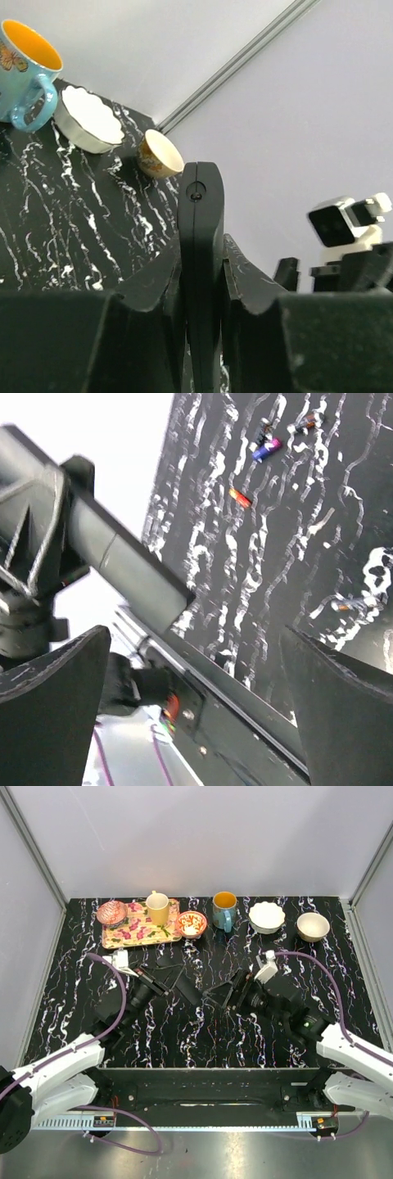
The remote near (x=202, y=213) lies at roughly 3.5 in from the camera.
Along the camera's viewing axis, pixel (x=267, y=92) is 33.2 in out.
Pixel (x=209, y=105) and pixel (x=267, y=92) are 6.7 in apart.
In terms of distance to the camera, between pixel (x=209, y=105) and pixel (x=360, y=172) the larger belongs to pixel (x=209, y=105).
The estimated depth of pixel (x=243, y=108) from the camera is 34.4 in.
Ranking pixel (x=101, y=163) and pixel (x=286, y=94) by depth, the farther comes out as pixel (x=286, y=94).
